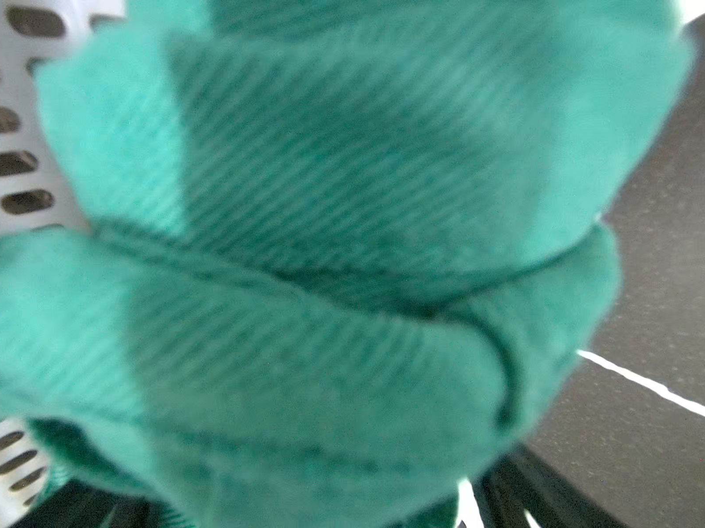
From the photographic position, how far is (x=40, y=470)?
9.7 cm

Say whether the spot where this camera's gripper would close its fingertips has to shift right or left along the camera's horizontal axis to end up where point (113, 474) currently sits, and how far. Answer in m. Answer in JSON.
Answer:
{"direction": "left", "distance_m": 0.036}

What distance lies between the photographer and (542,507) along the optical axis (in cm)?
6.9

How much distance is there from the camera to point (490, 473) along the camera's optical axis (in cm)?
8.6

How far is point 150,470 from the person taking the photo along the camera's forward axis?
0.151 ft

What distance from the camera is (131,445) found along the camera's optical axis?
44 mm

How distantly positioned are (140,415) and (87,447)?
24 millimetres

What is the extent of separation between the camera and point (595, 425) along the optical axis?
0.22 metres

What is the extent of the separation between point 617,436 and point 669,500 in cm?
4.1

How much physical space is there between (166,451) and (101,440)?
0.01 metres

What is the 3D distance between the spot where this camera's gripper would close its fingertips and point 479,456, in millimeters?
55

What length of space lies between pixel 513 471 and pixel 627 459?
0.20 metres

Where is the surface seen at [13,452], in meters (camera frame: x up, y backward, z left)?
(-0.060, -0.088, 0.114)

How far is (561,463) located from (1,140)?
33.2 cm

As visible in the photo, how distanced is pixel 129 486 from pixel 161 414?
0.091ft

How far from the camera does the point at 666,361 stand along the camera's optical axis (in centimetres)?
18.7

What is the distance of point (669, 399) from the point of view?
192 millimetres

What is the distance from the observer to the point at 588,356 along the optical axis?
20.4 centimetres

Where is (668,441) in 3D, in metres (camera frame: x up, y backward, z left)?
(-0.097, -0.198, -0.184)

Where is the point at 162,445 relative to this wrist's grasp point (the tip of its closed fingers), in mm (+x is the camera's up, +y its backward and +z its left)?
(21, 51, 20)

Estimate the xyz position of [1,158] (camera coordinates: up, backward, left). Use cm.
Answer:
(2.5, -6.4, 8.8)
